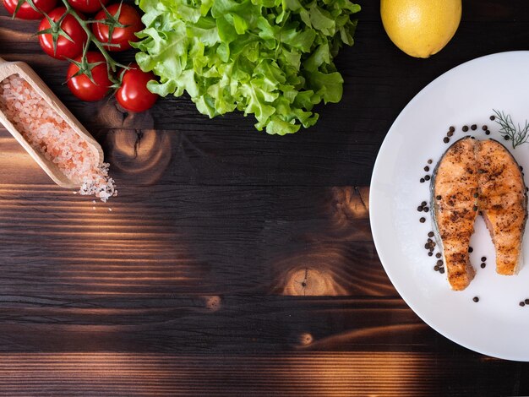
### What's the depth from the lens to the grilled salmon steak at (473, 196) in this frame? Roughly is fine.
67 cm

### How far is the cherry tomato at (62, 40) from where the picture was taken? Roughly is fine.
65 cm

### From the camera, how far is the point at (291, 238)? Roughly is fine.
70 cm

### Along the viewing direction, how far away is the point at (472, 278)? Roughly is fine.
69 cm

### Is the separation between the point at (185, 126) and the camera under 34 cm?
no

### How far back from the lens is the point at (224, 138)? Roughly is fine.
69 cm

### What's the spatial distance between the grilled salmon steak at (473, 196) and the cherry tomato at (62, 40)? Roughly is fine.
36 cm

